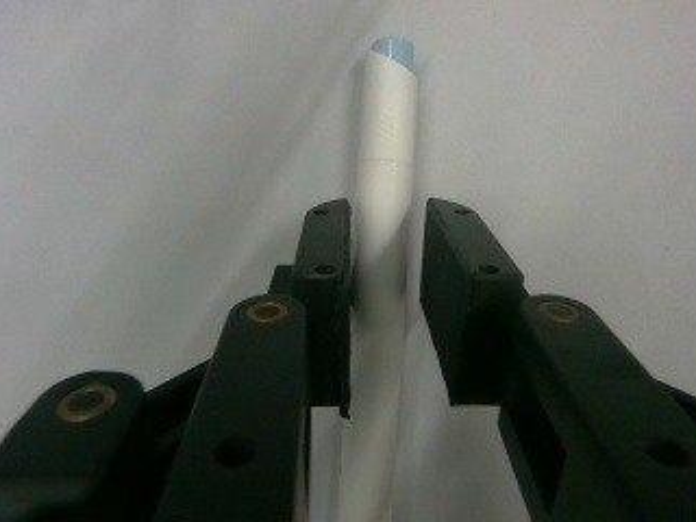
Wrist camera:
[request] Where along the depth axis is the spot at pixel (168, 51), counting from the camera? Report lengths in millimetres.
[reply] approximately 116 mm
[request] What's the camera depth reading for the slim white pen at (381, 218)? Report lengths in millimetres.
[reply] approximately 97 mm
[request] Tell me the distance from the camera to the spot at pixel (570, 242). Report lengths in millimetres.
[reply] approximately 114 mm
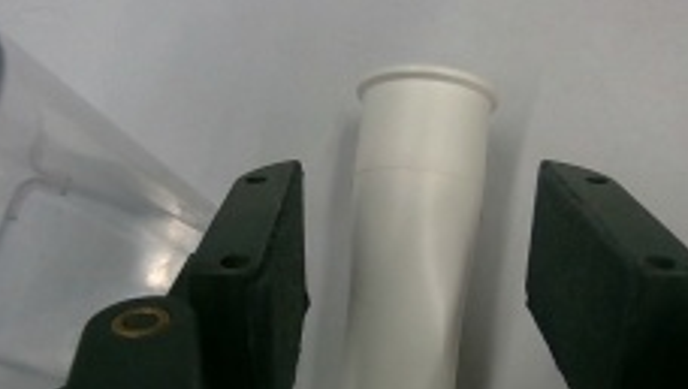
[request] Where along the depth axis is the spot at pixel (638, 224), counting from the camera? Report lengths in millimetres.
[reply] approximately 82 mm
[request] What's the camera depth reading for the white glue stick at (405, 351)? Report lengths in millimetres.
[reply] approximately 106 mm
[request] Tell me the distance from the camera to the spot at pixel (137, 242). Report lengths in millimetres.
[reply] approximately 142 mm
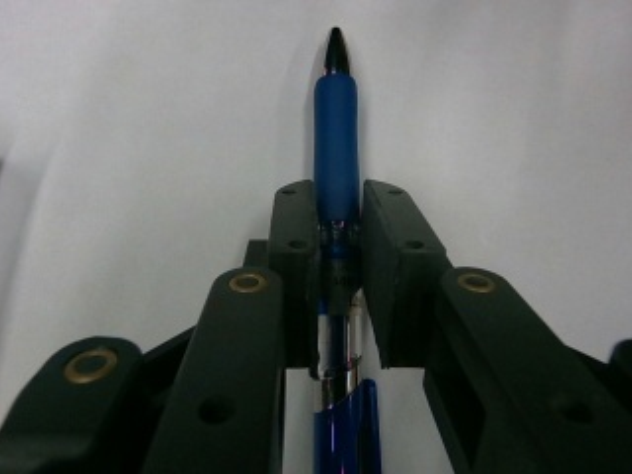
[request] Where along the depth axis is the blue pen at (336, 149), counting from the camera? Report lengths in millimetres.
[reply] approximately 96 mm
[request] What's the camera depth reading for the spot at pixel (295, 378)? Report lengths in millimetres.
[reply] approximately 98 mm
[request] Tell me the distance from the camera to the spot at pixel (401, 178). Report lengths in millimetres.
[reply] approximately 114 mm
